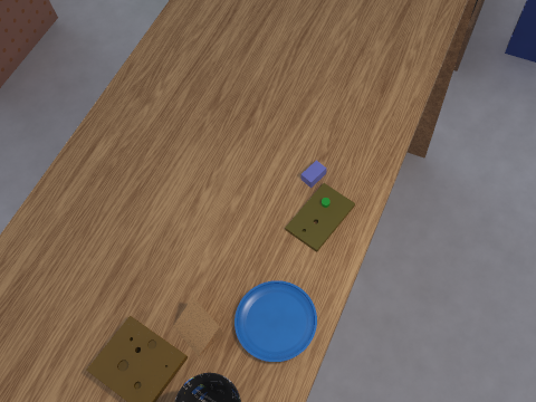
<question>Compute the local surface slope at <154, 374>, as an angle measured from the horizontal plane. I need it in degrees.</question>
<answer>0</answer>
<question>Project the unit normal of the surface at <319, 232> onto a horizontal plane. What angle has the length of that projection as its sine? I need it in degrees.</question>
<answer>1</answer>
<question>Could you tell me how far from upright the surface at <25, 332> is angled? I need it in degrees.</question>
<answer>90</answer>
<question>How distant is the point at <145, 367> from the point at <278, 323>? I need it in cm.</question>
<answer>22.2</answer>
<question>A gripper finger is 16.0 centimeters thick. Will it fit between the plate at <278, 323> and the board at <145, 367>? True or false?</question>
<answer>false</answer>
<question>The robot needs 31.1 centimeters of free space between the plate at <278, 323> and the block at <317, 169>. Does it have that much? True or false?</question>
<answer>false</answer>
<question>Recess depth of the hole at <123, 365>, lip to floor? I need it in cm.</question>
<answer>0.5</answer>
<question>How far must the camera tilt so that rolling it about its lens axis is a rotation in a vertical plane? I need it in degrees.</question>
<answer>62</answer>
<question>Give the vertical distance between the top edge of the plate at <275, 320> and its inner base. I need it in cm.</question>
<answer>0.9</answer>
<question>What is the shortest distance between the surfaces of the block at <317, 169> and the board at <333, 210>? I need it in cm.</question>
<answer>1.3</answer>
